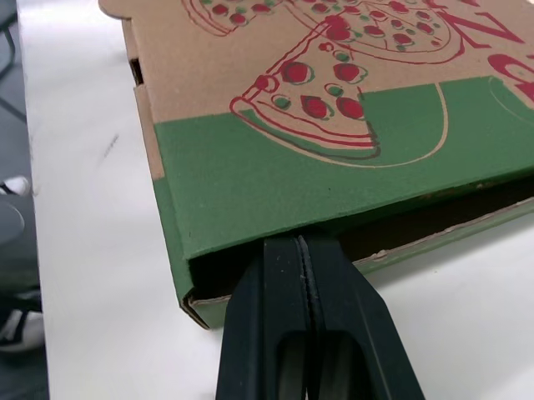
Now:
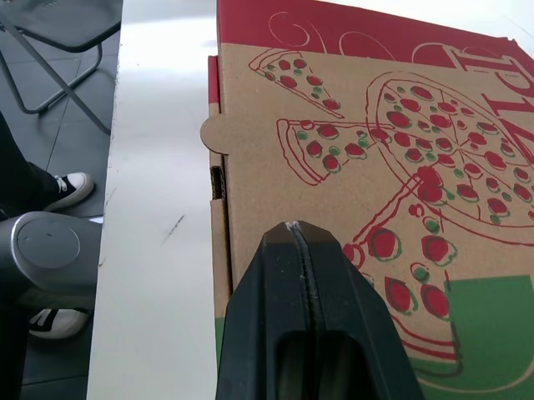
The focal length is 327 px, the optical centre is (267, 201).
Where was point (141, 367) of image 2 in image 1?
[94, 273]
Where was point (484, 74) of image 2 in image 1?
out of view
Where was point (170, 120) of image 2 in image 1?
[89, 56]
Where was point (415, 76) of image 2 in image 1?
out of view
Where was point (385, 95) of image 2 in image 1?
out of view
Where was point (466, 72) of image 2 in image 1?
out of view
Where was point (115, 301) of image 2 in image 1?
[57, 222]
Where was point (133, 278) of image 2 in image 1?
[72, 199]
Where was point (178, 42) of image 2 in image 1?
out of view
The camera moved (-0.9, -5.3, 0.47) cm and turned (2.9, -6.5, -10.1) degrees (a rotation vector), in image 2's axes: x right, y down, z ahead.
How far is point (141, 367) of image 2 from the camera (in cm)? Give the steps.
Same point in image 1: (94, 273)
Lens distortion: small
Without the rotation = (94, 273) rotated by (-2.9, 6.5, 10.1) degrees = (127, 259)
Parallax in y = 259 − 367 = -108 px
Pixels from centre = 259 − 201 = 58 px
Depth = (focal length × move down − pixels from centre × move ahead) ÷ parallax = (327 × (-5.3) − 58 × 0.47) ÷ (-108) = (-1733.1 − 27.26) ÷ (-108) = -1760.36 ÷ (-108) = 16.3 cm
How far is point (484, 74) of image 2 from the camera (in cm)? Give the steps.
Same point in image 1: out of view, so can't triangulate
Estimated depth ≈ 18.4 cm
